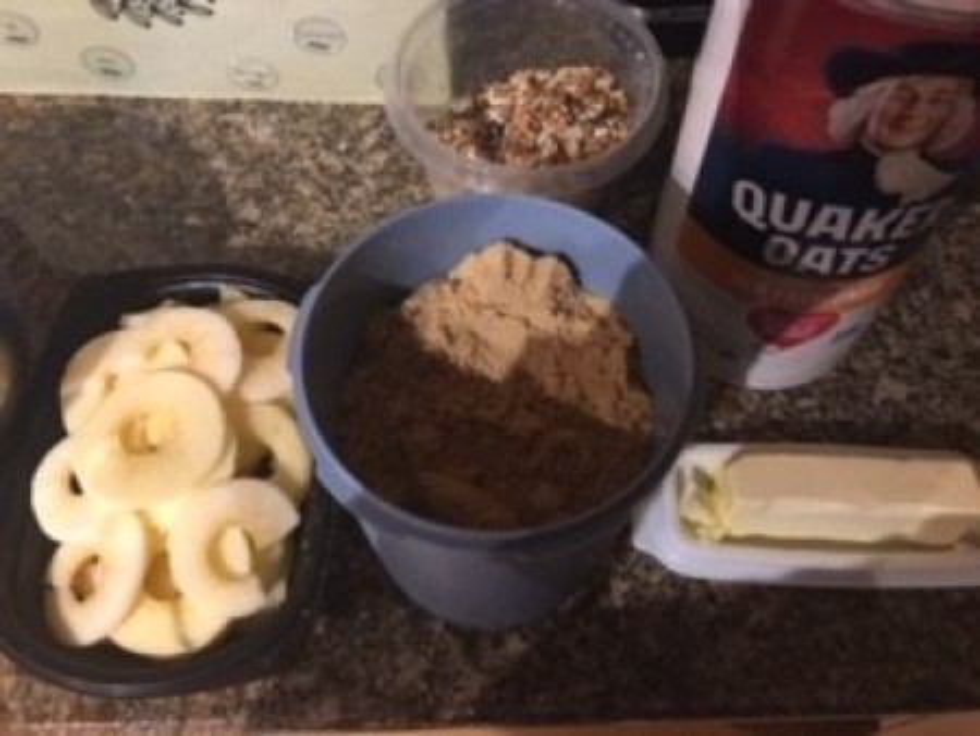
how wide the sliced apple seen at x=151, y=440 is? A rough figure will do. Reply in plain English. The real-world width of the sliced apple seen at x=151, y=440 is close to 7 centimetres.
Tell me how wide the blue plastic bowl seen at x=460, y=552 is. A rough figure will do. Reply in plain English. In reality, the blue plastic bowl seen at x=460, y=552 is 17 centimetres wide.
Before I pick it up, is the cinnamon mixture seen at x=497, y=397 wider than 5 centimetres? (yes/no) yes
